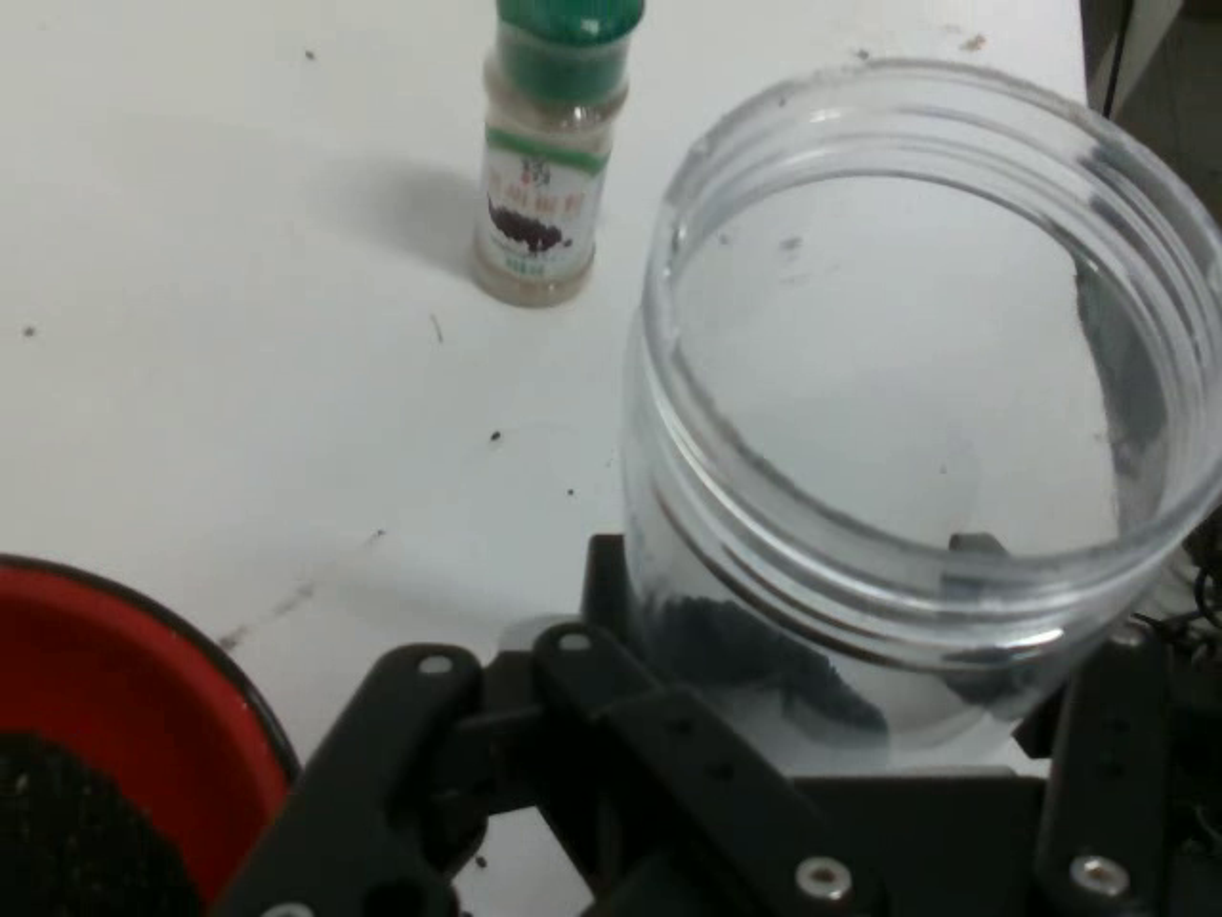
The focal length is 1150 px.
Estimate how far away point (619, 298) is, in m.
0.364
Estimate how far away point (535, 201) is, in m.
0.319
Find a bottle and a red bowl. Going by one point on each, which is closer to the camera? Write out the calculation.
Bottle: pixel (554, 75), depth ≈ 28.3 cm
Red bowl: pixel (107, 673), depth ≈ 24.2 cm
Depths: 24.2 < 28.3
Answer: red bowl
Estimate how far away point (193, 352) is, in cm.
33.5
